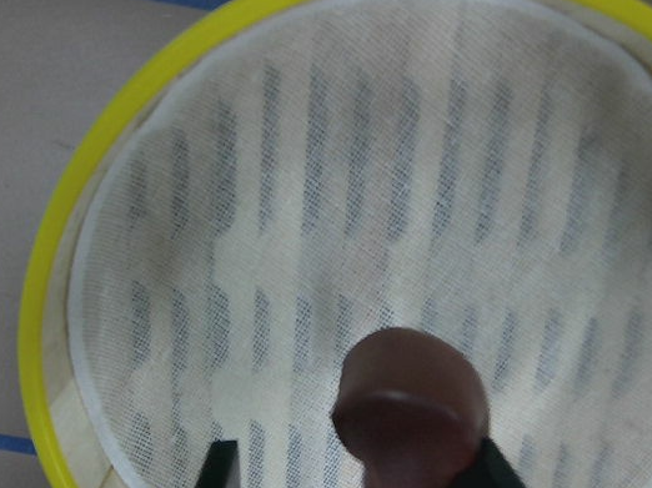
Input: If you measured straight from point <70, 232> to point <219, 478> with a ruler, what would you get?
Output: 3.1 inches
Input: how far is point <570, 75> from the spot at <410, 391> in real life
Output: 4.1 inches
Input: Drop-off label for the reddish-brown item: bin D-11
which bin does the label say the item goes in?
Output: Bin D-11
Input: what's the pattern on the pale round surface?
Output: It has rows of dark grey, mesh-like vertical stripes.
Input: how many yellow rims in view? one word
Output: One
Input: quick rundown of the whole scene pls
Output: A pale, round, fabric-like surface with grey stripes sits inside a yellow rim. A smooth, rounded, dark reddish-brown object is near the bottom, with dark gripper parts at the lower edge. A greyish surface with bits of blue shows outside the rim on the left.
